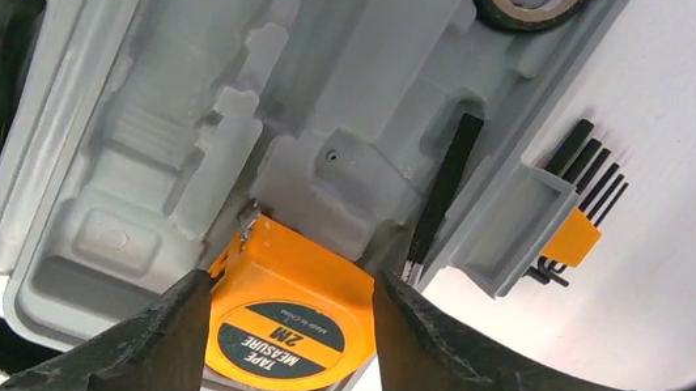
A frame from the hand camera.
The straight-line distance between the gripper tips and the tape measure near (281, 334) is 0.02 metres.
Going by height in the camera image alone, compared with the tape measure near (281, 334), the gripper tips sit higher.
